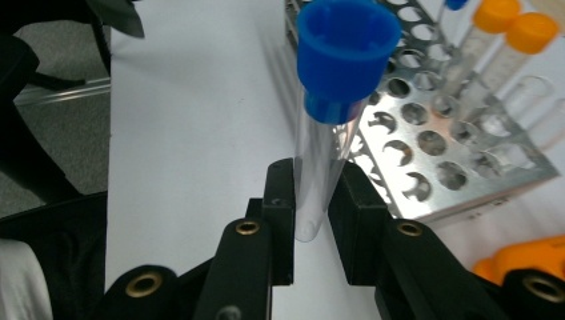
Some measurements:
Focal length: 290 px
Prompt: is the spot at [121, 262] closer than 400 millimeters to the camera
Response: Yes.

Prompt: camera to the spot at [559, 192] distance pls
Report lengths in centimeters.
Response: 24.0 centimeters.

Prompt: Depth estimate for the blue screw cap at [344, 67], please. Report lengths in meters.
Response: 0.041 meters.

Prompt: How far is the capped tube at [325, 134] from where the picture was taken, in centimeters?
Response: 5.7 centimeters.

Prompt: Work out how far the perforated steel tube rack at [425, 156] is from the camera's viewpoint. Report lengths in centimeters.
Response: 17.5 centimeters.

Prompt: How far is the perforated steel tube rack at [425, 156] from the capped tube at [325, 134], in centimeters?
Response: 14.1 centimeters.

